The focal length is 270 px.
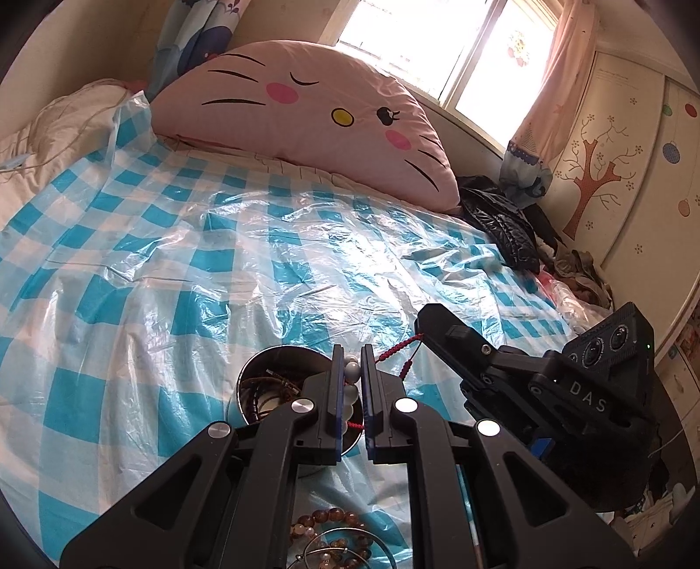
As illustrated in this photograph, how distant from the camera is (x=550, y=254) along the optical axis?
40.98 inches

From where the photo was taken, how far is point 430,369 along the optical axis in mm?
287

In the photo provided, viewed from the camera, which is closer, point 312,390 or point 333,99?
point 312,390

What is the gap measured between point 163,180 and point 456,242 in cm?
79.2

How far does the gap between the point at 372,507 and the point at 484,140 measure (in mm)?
1482

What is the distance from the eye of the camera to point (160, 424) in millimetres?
139

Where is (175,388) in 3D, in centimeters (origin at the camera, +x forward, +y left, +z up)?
(16.6, 13.3, -8.0)

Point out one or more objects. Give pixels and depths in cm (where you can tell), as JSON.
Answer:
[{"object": "pink cat-face pillow", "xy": [306, 127], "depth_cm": 67.8}, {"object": "brown bead bracelet", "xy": [326, 521]}, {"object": "bed", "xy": [183, 272], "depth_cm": 26.6}, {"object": "round metal tin", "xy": [262, 394], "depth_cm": 20.3}, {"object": "white bead strand", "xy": [350, 390]}]

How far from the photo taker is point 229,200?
1.576 ft

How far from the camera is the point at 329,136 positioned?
0.71m

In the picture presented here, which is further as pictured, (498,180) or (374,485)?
(498,180)

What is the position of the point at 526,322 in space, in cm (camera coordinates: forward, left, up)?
(53.1, -42.3, -8.9)

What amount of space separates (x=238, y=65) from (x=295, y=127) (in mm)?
273

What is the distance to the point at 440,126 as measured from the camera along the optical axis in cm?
101.5

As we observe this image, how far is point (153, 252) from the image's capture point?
10.75 inches

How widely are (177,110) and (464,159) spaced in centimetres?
120.9

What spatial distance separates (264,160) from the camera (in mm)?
697

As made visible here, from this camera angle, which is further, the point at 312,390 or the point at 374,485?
the point at 374,485
